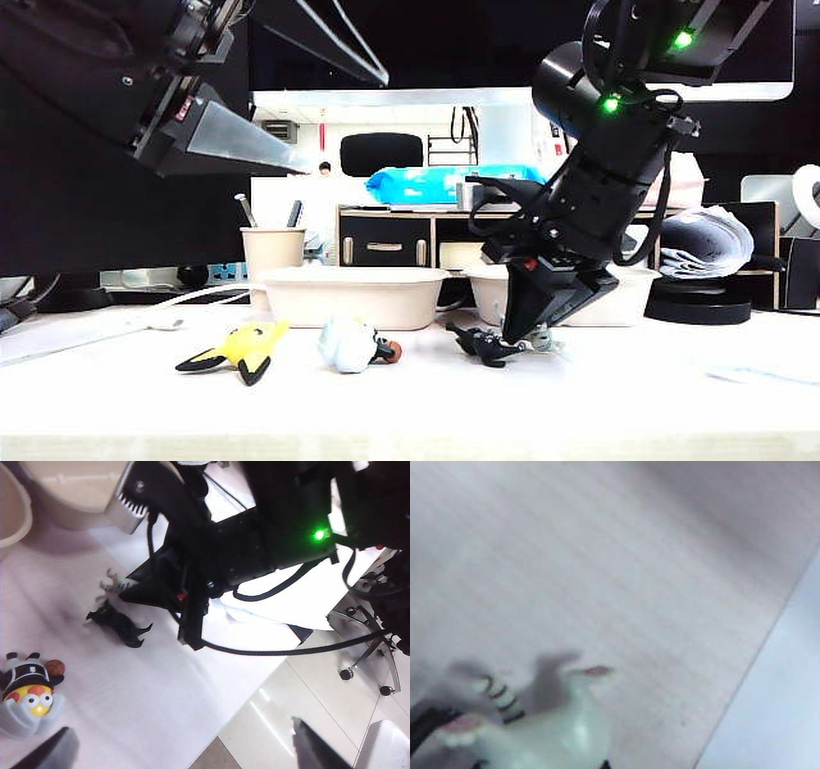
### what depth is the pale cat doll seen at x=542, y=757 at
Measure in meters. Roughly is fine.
0.09 m

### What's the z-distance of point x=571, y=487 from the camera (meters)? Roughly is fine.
0.11 m

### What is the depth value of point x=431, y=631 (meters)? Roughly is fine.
0.11 m

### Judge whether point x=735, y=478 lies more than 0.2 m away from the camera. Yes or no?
No

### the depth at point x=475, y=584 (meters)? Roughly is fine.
0.11 m

